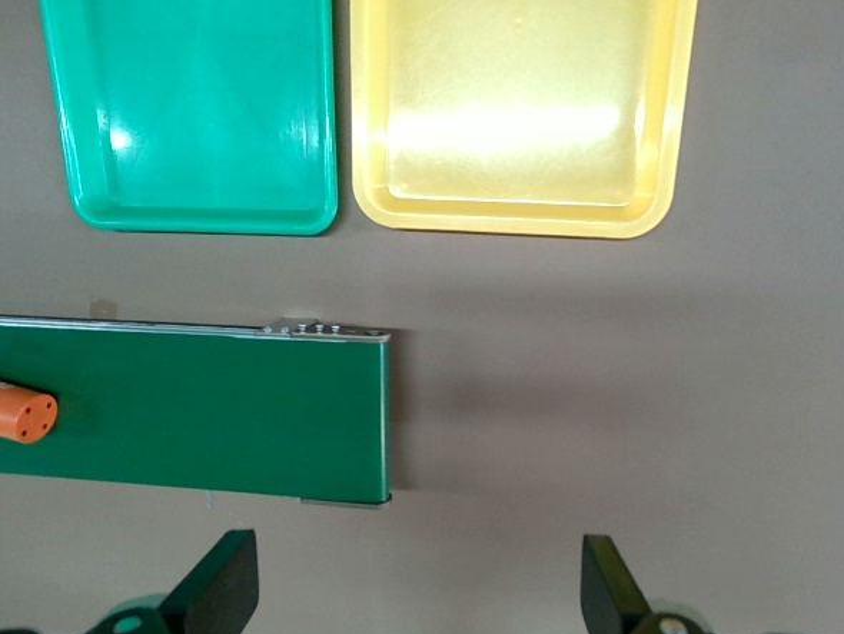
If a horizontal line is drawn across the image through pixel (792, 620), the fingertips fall above it.
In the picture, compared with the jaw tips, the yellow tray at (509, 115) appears higher.
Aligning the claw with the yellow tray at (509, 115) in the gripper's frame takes 5.5 cm right and 21.9 cm up.
